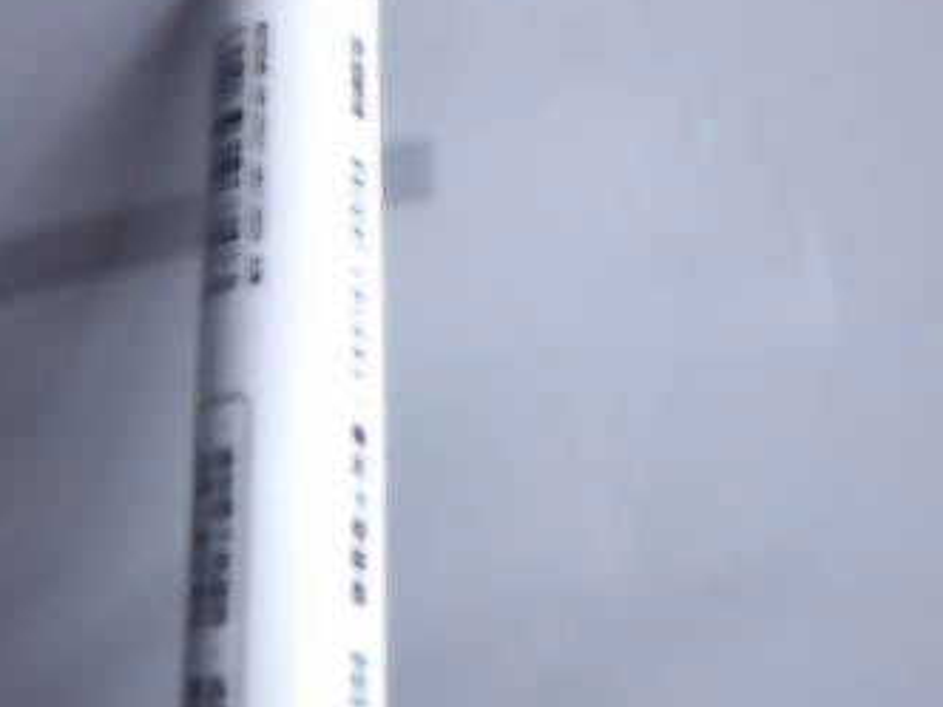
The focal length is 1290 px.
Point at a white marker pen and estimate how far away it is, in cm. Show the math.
Position in the image: (285, 401)
Edge pixels: (199, 394), (383, 403)
Size in the image = √((383 - 199)² + (403 - 394)²) = 184 px
True size ≈ 1.5 cm
Depth = focal length × true size / size in the image = 1290 × 1.5 / 184 = 10.5 cm
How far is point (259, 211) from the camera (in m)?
0.103
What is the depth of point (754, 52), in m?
0.147
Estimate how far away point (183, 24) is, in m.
0.144
